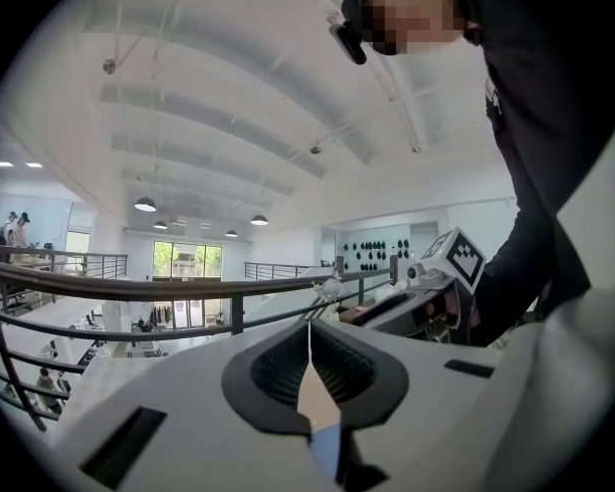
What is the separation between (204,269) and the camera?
6.391 m

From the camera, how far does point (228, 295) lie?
0.675m

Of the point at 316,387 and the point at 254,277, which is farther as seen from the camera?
the point at 254,277

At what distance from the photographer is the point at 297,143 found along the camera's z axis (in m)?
3.089

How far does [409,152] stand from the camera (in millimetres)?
2732

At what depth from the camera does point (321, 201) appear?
4383 mm

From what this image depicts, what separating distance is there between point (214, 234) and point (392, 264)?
6.695 m

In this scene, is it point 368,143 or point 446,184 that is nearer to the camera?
point 446,184

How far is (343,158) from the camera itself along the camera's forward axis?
3.468 meters

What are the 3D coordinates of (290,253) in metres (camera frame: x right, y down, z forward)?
(-0.589, 0.267, 5.377)

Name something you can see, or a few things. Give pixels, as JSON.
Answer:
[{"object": "plate", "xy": [325, 450]}]

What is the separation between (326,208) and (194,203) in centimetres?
504.2

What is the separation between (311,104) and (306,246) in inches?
147.74

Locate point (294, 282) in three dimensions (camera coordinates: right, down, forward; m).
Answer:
(-0.082, 0.239, 0.974)

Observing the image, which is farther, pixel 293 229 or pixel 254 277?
pixel 254 277

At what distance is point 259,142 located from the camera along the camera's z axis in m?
2.902

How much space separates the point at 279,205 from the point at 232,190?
1820 millimetres

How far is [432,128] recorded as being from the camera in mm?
1902
